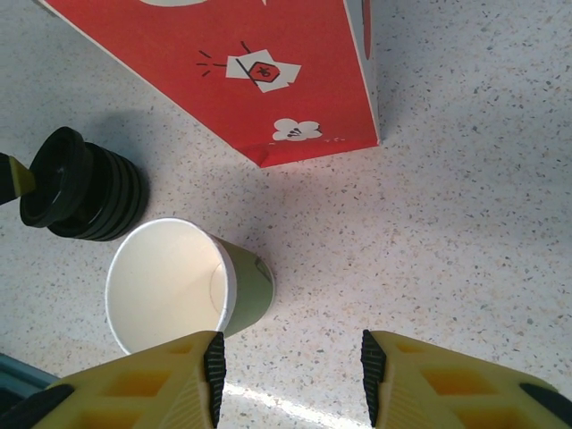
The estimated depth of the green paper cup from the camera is 27 cm.
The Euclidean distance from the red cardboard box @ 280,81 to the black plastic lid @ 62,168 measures 23 cm.
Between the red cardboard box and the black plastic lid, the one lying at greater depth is the black plastic lid.
